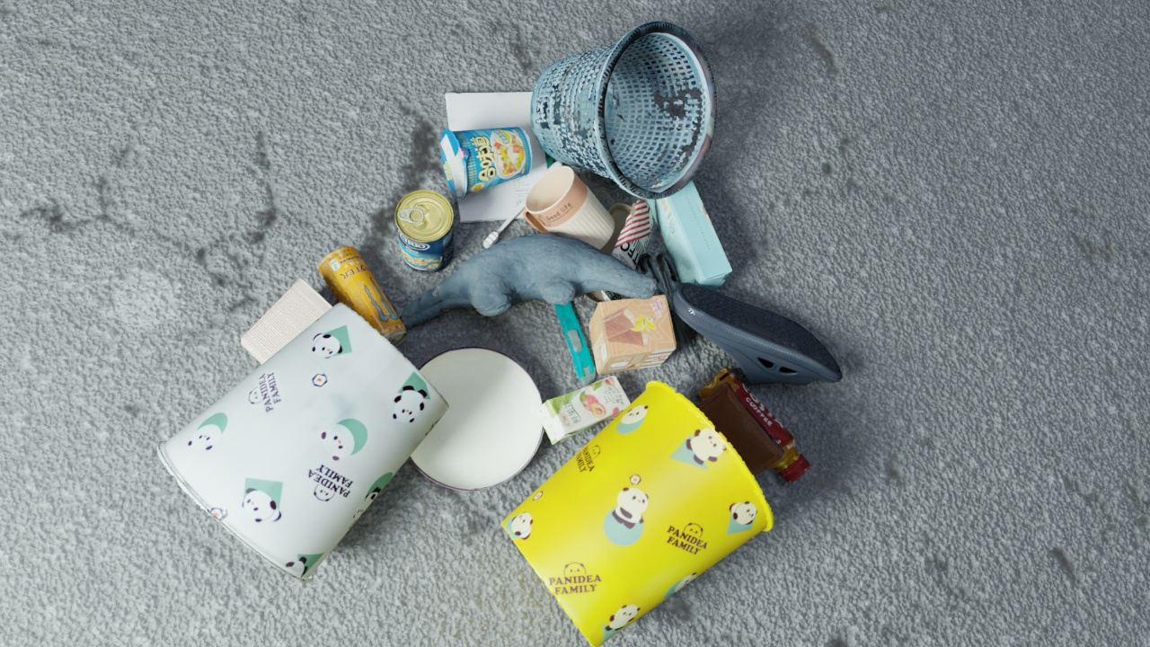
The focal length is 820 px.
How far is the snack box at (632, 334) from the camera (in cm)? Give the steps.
Endpoints: (590, 342), (673, 329)
Real span ≈ 11.5 cm
Span in pixels = √((673 − 590)² + (342 − 329)²) = 84 px
Depth = focal length × real span / span in pixels = 820 × 11.5 / 84 = 112.3 cm
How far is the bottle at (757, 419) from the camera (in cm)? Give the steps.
Endpoints: (712, 378), (795, 480)
Real span ≈ 18.0 cm
Span in pixels = √((795 − 712)² + (480 − 378)²) = 132 px
Depth = focal length × real span / span in pixels = 820 × 18.0 / 132 = 111.8 cm
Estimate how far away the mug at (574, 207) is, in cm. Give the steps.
Endpoints: (536, 182), (602, 248)
Real span ≈ 13.2 cm
Span in pixels = √((602 − 536)² + (248 − 182)²) = 93 px
Depth = focal length × real span / span in pixels = 820 × 13.2 / 93 = 116.4 cm
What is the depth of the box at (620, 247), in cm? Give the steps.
Endpoints: (637, 200), (612, 299)
Real span ≈ 14.7 cm
Span in pixels = √((637 − 612)² + (299 − 200)²) = 102 px
Depth = focal length × real span / span in pixels = 820 × 14.7 / 102 = 118.2 cm
